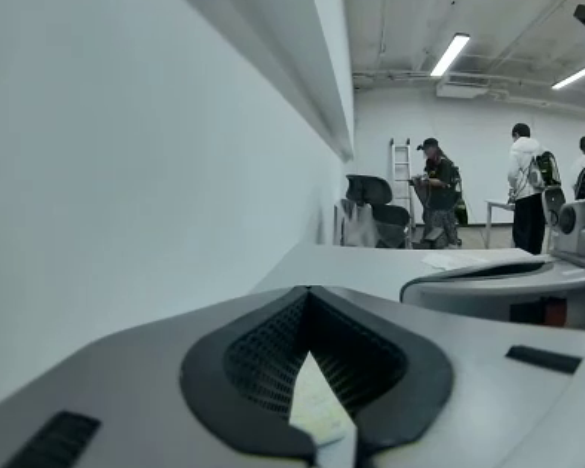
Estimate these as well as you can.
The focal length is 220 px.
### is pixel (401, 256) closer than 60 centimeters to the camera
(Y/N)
N.

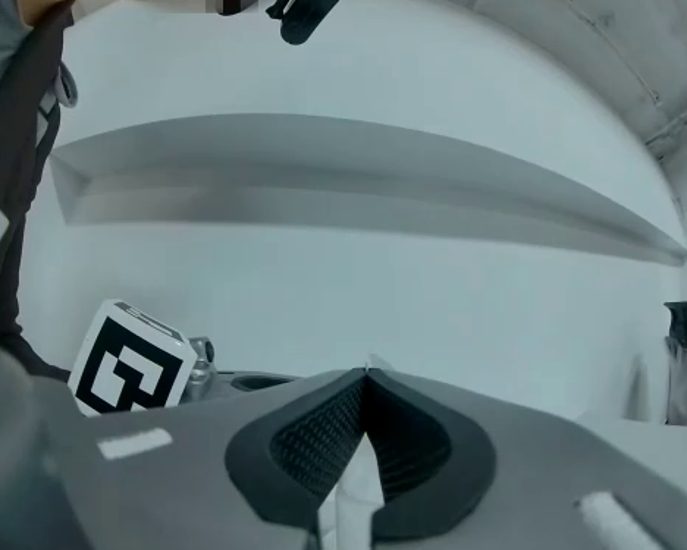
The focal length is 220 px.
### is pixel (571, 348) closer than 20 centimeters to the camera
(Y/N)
N.

